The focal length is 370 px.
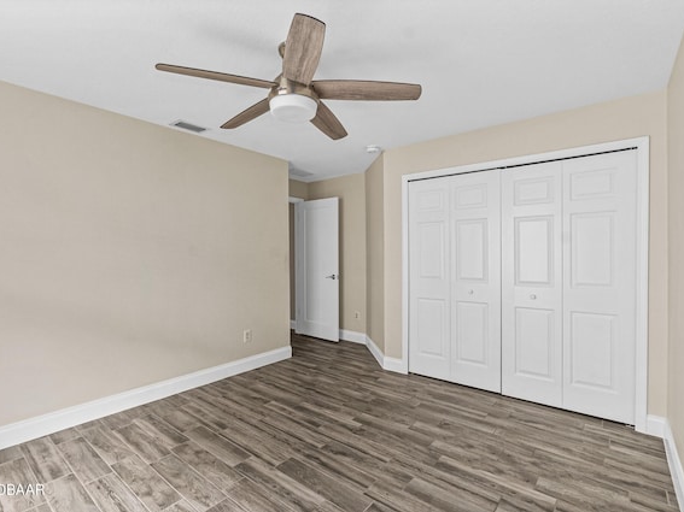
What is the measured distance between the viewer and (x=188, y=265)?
136 inches

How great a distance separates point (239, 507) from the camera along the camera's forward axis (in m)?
1.85

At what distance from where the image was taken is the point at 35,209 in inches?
99.3

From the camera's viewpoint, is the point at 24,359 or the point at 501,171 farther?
the point at 501,171

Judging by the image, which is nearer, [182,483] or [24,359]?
[182,483]

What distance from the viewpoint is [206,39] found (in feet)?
6.39

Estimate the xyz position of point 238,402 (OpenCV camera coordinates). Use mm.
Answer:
(-887, 1256, 3109)

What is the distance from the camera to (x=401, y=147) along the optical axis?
3.89 meters

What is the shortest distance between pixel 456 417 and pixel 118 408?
2.69 m

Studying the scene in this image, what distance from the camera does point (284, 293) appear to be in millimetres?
4428

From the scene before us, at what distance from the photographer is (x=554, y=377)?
305 cm

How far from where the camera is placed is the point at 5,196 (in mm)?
2398

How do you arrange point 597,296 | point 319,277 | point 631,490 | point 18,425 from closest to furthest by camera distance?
point 631,490, point 18,425, point 597,296, point 319,277

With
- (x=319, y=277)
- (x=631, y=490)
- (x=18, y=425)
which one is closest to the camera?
(x=631, y=490)

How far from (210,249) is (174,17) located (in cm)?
222

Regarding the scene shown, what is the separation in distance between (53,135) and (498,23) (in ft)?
9.77

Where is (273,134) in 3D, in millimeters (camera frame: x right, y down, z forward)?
(-659, -1163, 3492)

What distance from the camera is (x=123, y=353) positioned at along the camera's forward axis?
9.76 ft

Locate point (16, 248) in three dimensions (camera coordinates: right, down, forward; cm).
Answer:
(-221, -5, 244)

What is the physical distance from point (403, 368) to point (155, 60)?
11.2ft

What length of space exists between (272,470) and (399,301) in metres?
2.20

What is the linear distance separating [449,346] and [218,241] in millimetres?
2525

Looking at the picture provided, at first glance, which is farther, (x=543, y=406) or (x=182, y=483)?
(x=543, y=406)
